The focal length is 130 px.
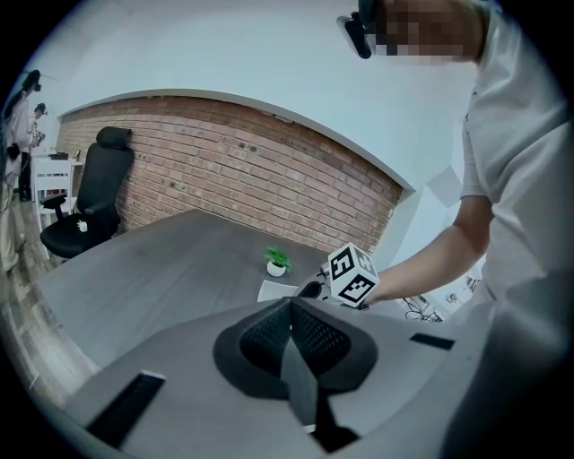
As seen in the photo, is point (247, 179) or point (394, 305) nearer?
point (394, 305)

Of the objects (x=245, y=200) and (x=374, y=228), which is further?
(x=374, y=228)

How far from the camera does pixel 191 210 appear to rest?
0.70 metres

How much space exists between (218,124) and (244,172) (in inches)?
14.05

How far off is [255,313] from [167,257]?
0.40 metres

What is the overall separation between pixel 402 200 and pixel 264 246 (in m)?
1.02

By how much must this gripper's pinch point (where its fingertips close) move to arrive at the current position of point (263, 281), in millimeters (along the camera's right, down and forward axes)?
(-83, 106, 288)

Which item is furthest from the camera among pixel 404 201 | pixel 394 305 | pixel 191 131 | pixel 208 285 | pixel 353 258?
pixel 404 201

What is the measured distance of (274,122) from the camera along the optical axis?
0.66 m

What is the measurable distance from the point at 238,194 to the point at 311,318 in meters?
0.81

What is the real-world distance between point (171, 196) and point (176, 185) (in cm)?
8.8

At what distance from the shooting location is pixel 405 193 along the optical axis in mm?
792

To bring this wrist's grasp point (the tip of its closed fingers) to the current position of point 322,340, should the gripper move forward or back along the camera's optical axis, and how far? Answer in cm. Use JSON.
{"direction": "back", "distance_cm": 4.5}

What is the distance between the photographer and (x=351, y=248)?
224mm

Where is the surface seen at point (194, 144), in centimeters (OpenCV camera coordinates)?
(-58.0, -53.0, 65.9)

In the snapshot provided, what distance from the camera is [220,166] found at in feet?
2.35

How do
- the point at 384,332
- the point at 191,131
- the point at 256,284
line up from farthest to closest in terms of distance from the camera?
1. the point at 191,131
2. the point at 256,284
3. the point at 384,332

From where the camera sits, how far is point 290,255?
0.65 m

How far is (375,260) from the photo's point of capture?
908mm

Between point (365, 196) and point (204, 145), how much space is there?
1.09 metres

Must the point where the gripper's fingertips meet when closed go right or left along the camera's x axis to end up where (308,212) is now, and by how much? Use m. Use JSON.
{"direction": "right", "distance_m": 0.127}

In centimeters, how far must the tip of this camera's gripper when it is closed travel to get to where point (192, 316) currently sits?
24.3

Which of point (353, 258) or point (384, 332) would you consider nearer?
point (384, 332)

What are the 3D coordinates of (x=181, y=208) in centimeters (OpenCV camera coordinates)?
(-70.4, -14.2, 76.0)

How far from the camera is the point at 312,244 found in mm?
894

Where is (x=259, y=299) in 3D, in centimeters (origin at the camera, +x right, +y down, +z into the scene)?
(-7.1, 18.0, 31.9)

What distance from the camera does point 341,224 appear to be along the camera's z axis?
871 millimetres
